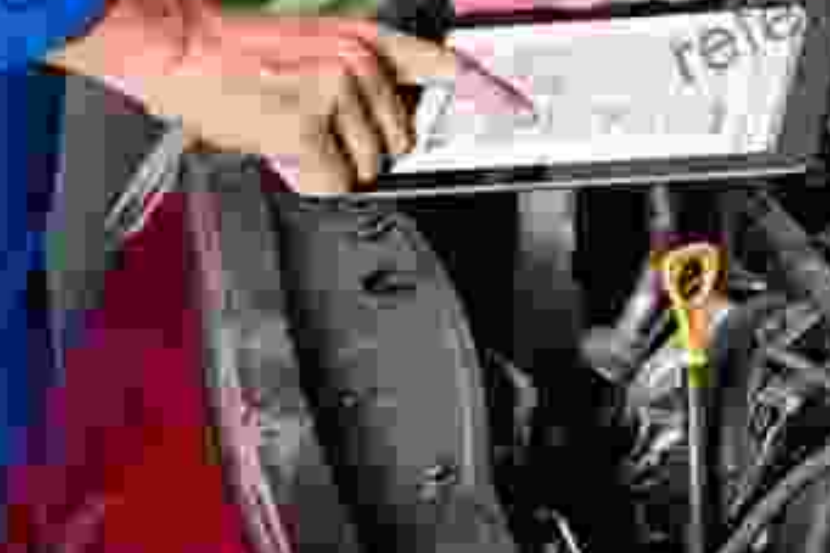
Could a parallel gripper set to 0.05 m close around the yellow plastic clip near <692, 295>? Yes.
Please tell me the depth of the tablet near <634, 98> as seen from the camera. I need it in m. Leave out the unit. 1.5
